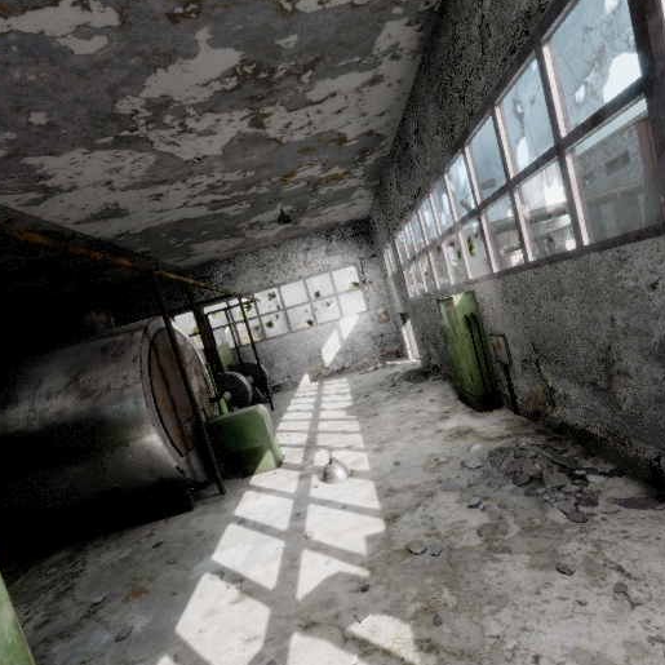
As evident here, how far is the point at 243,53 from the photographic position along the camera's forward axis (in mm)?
6642

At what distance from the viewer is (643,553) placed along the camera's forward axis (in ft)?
11.2

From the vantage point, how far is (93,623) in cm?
468

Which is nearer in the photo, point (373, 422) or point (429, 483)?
point (429, 483)

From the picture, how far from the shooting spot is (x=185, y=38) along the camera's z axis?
602 centimetres

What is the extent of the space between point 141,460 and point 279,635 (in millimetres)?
4616

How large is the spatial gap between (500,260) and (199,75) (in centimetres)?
1638

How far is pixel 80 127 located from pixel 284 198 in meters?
7.18

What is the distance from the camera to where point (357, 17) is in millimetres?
6570

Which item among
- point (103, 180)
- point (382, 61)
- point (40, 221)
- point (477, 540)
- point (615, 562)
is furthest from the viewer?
point (40, 221)

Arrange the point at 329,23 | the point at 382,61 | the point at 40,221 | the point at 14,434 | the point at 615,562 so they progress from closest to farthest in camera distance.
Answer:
the point at 615,562 < the point at 329,23 < the point at 14,434 < the point at 382,61 < the point at 40,221

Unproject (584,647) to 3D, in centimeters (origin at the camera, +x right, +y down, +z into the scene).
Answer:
(176, 221, 270)

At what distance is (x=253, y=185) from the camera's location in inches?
473

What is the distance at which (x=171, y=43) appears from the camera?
19.8 ft

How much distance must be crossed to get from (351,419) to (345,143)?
7.13 meters

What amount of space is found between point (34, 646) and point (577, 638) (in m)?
5.68

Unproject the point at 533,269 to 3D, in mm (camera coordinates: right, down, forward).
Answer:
(2843, -870, 5877)

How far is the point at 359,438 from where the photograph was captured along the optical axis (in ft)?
29.6

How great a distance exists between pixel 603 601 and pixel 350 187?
45.2 ft

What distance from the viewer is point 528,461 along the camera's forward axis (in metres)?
5.28

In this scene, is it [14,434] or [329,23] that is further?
[14,434]

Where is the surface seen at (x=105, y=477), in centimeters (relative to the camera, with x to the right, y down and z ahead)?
(-407, 261, 727)

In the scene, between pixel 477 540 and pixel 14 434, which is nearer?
pixel 477 540
